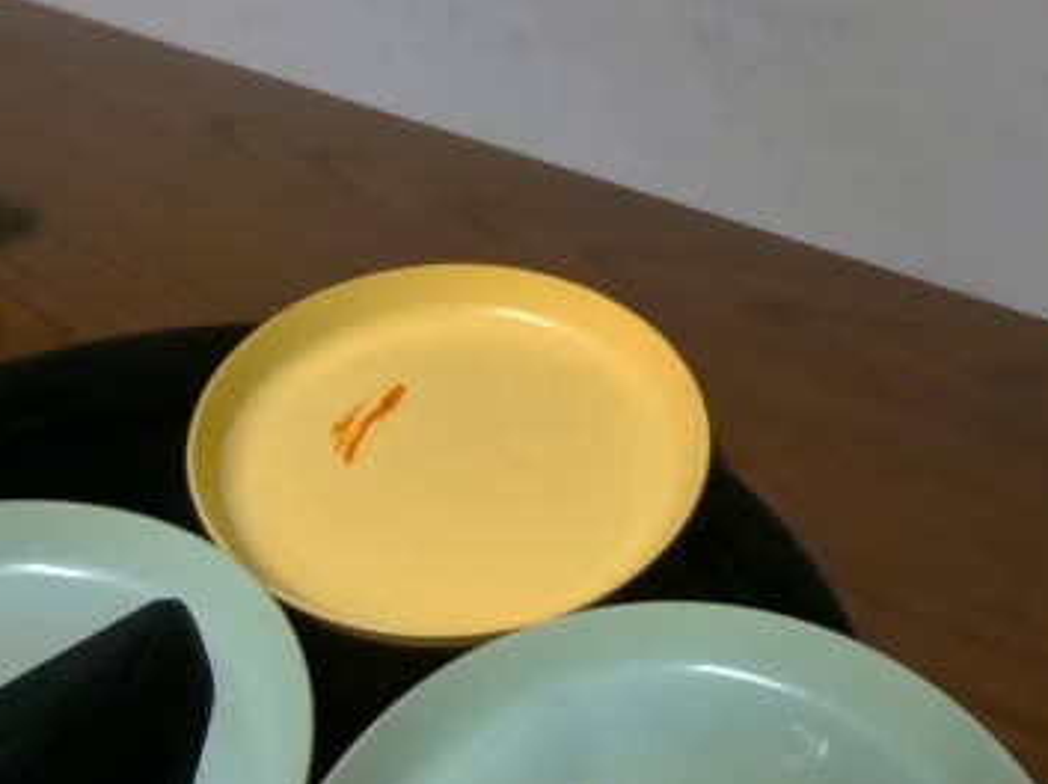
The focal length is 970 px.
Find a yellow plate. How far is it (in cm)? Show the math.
Pixel: (446, 435)
Edges: (196, 507), (700, 395)
Span in pixels = sqrt((700 - 196)^2 + (507 - 395)^2) = 516 px
Actual span ≈ 17.9 cm
Distance = focal length * actual span / span in pixels = 970 * 17.9 / 516 = 33.6 cm
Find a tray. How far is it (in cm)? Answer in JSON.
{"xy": [57, 429], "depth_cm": 35.0}
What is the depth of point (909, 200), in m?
0.578
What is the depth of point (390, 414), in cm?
36.5
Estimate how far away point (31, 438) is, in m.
0.343
